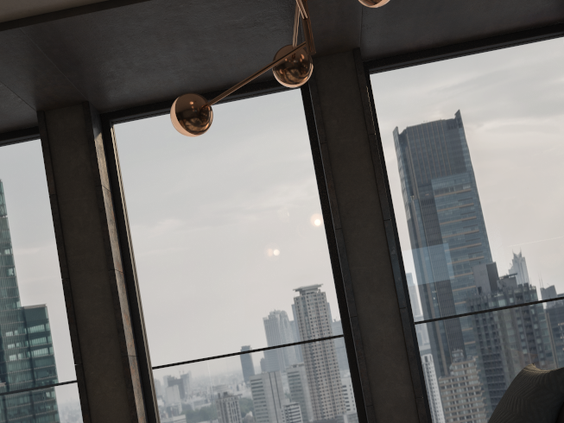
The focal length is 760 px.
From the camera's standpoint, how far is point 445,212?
17.9 ft

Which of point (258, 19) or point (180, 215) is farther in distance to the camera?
point (180, 215)

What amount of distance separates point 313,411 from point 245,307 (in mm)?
882

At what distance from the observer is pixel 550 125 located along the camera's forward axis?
217 inches

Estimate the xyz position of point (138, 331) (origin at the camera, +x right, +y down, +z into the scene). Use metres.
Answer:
(-1.03, 0.86, 5.40)

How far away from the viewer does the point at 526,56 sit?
5619mm

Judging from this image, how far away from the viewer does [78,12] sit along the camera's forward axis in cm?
434

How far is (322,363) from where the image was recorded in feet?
17.4

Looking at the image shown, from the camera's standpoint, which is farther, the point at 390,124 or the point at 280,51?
the point at 390,124

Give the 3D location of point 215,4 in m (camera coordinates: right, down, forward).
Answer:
(-0.37, -1.15, 4.49)

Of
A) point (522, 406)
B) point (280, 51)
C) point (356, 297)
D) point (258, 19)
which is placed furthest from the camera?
point (356, 297)

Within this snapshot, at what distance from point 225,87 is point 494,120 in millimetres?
1927

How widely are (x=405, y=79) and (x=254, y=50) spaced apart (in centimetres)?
117

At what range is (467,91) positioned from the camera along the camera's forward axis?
5.60 meters

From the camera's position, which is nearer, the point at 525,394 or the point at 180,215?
the point at 525,394

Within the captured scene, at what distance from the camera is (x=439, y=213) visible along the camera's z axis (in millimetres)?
5447

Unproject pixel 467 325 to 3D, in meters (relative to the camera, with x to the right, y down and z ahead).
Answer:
(1.30, 0.79, 5.27)

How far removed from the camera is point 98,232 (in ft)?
17.5

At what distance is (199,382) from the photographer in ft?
17.5

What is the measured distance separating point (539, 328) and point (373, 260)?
127 centimetres

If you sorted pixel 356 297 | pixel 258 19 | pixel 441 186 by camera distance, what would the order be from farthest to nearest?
pixel 441 186 → pixel 356 297 → pixel 258 19

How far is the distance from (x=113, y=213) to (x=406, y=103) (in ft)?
7.34

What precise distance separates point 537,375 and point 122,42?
3.23 metres
